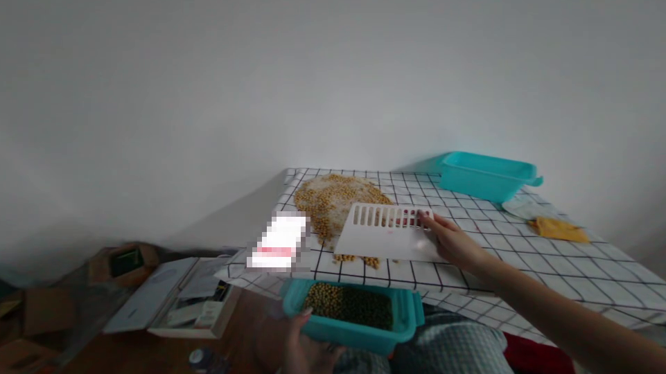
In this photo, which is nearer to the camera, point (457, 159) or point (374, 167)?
point (457, 159)

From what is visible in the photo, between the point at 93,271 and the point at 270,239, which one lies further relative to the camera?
the point at 93,271

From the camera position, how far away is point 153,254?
1.144m

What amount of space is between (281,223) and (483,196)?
0.490 metres

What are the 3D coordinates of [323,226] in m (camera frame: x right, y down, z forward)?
(-0.020, 0.105, 0.446)

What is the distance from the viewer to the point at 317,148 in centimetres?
69.7

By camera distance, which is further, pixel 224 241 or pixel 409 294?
pixel 224 241

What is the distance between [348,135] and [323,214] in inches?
14.53

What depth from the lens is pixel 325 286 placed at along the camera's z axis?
0.466 m

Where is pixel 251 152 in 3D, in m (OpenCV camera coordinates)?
(-0.274, -0.156, 0.731)

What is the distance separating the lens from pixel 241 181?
79.5 centimetres

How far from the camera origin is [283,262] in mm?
353

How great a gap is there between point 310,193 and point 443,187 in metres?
0.360

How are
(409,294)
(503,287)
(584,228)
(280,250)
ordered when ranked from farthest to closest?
(584,228), (280,250), (409,294), (503,287)

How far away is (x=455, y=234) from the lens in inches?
13.48

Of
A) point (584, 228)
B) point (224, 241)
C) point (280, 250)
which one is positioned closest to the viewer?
point (280, 250)

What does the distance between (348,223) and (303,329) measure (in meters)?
0.224

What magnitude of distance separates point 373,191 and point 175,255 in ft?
4.275

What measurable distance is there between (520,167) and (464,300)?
41.0 centimetres

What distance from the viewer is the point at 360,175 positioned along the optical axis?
0.679 metres

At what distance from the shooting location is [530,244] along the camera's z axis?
415 mm

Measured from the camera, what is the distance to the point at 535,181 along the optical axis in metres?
0.485

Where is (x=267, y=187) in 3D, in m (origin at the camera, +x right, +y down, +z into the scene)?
(-0.233, 0.001, 0.771)
